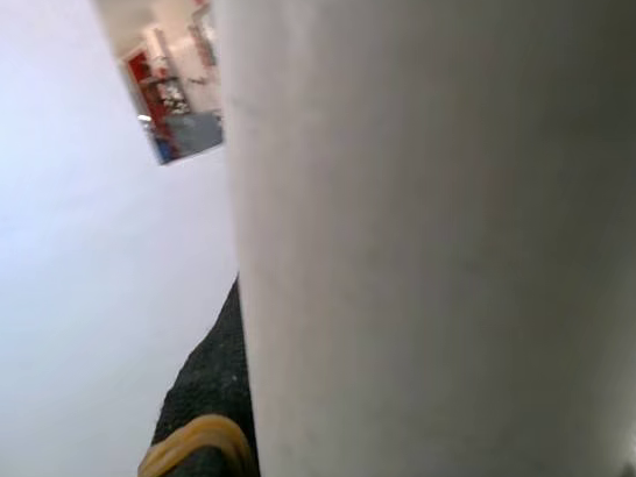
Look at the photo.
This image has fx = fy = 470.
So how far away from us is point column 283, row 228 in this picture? Its depth is about 6.1 cm.
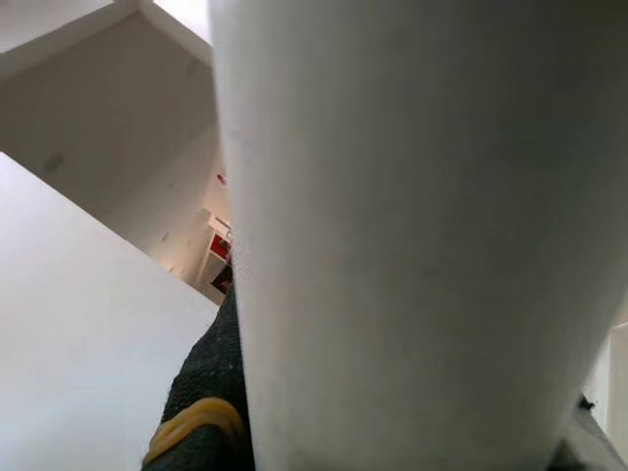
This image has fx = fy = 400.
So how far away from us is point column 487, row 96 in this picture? Its depth is about 4.5 cm.
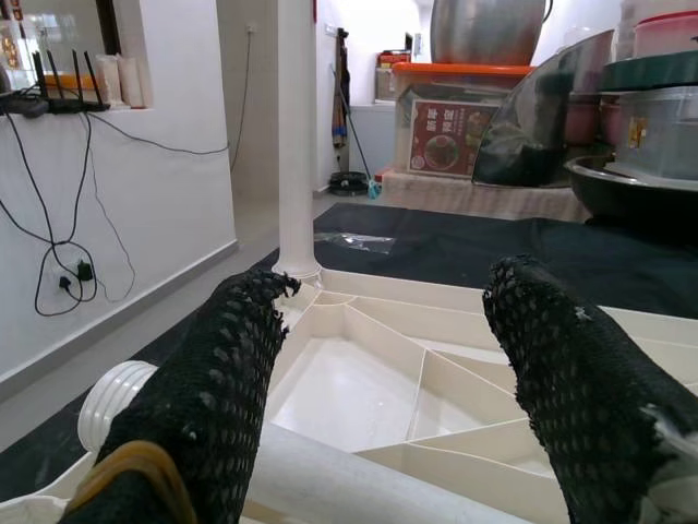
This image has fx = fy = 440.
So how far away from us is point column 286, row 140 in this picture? Its depth is about 39.1 cm.
